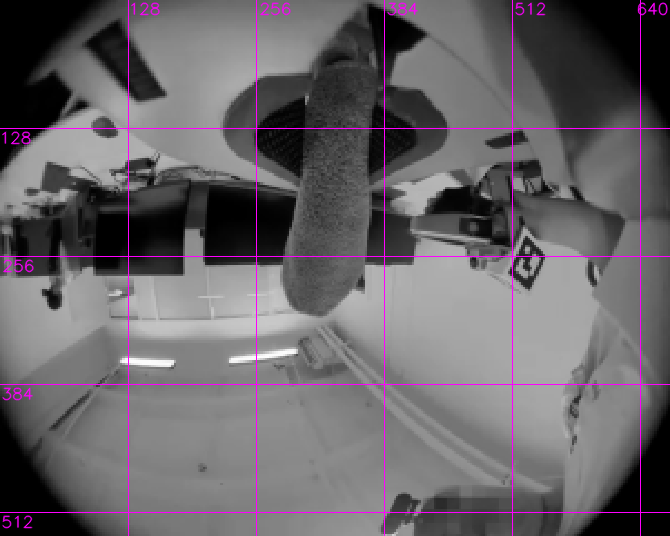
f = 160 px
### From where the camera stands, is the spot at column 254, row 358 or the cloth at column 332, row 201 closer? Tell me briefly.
Closer: the cloth at column 332, row 201

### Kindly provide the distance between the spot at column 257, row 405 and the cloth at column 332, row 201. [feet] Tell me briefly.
10.4 ft

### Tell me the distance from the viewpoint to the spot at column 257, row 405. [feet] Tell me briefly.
6.4 ft, roughly.

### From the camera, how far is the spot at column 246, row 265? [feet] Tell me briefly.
The camera is 9.4 ft from the spot at column 246, row 265.

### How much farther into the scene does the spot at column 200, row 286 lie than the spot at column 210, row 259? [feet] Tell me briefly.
The spot at column 200, row 286 is 6.6 ft farther back.

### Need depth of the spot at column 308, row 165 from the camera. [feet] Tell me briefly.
Estimated at 0.3 ft.

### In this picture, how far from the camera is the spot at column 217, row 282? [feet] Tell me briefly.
The camera is 8.6 ft from the spot at column 217, row 282.

